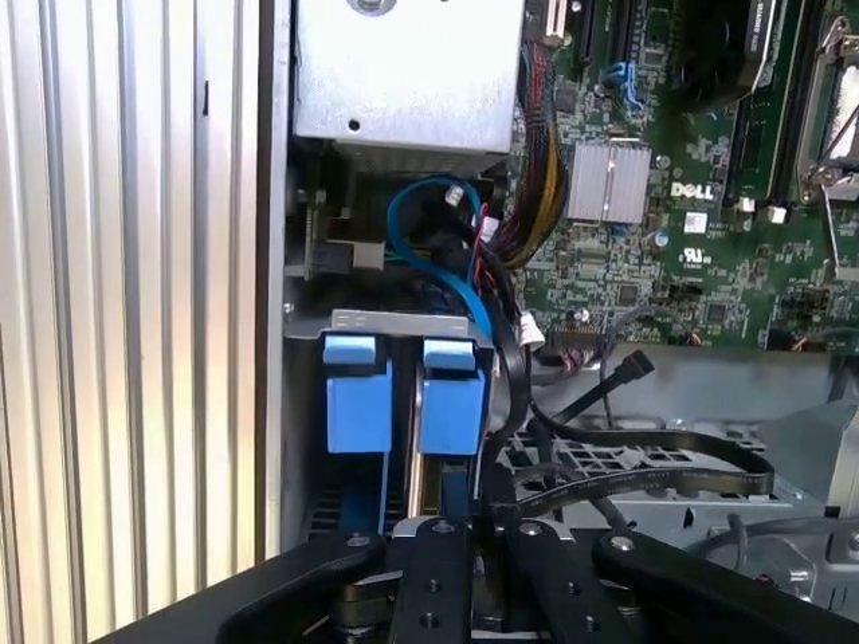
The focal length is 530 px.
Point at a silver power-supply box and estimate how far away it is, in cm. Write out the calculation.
Pixel: (407, 81)
Endpoints: (297, 83), (516, 88)
Apparent size = √((516 - 297)² + (88 - 83)²) = 219 px
Physical size ≈ 6.1 cm
Distance from the camera = focal length · physical size / apparent size = 530 · 6.1 / 219 = 14.8 cm
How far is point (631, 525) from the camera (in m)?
0.258
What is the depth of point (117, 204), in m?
0.298
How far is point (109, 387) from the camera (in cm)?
31.6
